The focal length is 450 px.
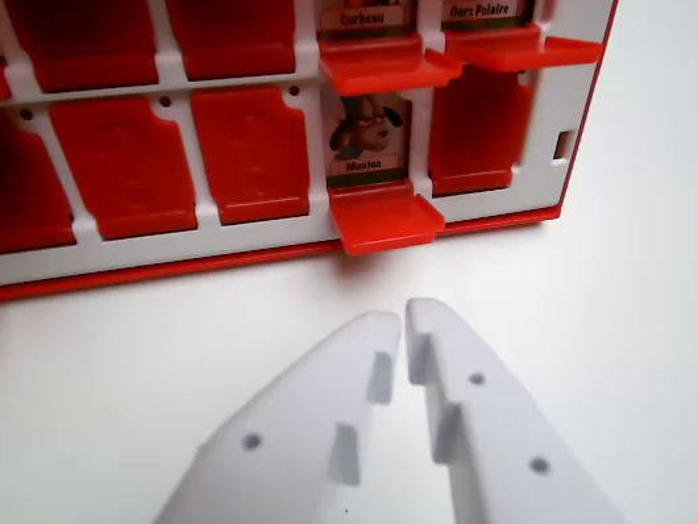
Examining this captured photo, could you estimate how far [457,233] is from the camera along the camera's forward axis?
0.514ft

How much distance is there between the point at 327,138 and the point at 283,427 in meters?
0.086

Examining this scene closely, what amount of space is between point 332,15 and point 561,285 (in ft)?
0.367

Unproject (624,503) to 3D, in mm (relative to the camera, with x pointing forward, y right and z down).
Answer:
(142, 87, 76)

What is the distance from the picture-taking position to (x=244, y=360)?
140 millimetres

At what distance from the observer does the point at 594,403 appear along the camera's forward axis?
14.8 centimetres

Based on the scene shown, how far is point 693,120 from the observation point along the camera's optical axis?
0.176 meters

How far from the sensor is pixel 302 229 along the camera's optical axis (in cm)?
13.7

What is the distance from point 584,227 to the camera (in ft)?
0.530

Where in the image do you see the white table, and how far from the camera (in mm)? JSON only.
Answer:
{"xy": [665, 292], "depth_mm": 159}

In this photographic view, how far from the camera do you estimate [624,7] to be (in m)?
0.183

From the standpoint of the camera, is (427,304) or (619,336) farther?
(619,336)

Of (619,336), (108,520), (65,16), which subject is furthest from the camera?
(619,336)

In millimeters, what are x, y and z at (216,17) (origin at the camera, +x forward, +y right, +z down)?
(102, -29, -54)

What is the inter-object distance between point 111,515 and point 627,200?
19.5 cm

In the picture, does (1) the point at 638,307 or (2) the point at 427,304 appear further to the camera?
(1) the point at 638,307

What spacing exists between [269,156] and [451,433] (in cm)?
8.4

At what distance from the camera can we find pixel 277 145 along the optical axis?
0.122m
